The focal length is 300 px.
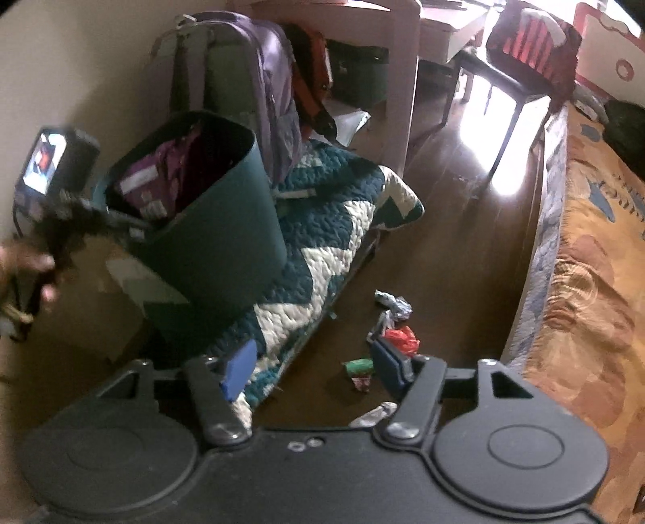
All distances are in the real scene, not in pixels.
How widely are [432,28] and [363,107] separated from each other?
23.50 inches

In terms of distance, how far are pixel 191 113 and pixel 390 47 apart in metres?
0.417

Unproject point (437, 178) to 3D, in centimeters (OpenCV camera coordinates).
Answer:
(50.1, -38.9, 111.1)

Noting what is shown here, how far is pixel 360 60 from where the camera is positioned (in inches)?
31.38

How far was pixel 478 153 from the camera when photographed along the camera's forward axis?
1.153m

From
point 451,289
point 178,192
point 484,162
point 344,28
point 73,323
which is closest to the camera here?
point 178,192

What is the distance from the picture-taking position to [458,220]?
102.1 cm

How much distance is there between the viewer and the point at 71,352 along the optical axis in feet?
2.124

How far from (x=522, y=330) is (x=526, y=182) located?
893mm

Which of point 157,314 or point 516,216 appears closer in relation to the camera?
point 157,314

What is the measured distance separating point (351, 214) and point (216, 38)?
1.451 feet

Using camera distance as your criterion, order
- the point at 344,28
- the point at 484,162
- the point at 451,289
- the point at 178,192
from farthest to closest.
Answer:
the point at 484,162, the point at 451,289, the point at 344,28, the point at 178,192

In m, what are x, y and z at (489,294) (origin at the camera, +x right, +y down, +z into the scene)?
(0.593, 0.067, 0.892)

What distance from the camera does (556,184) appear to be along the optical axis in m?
0.672

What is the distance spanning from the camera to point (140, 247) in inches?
11.82

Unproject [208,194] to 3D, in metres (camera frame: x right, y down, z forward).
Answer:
(-0.112, -0.084, 0.300)

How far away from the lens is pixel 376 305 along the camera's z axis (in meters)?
0.913

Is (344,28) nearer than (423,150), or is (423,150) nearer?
(344,28)

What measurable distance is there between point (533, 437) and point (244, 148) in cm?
43.2

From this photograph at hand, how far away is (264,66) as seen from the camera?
429 millimetres

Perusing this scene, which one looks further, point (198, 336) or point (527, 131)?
point (527, 131)

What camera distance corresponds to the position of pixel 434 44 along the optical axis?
42.6 cm

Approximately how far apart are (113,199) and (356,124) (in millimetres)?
805
